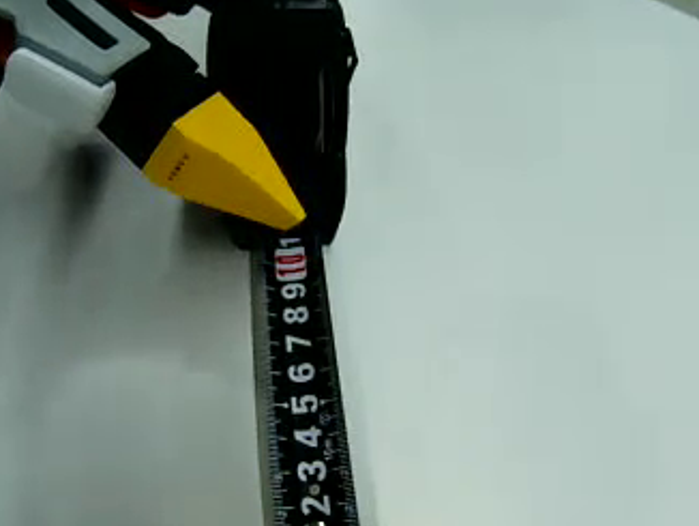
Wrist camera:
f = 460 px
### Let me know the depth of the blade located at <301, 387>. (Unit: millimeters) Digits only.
125

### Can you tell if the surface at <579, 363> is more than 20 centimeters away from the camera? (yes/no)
no

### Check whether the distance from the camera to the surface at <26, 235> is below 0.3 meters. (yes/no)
yes

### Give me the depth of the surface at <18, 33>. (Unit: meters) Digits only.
0.077

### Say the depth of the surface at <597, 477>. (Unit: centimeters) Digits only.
12.5

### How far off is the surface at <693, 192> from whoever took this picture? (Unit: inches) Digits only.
7.9

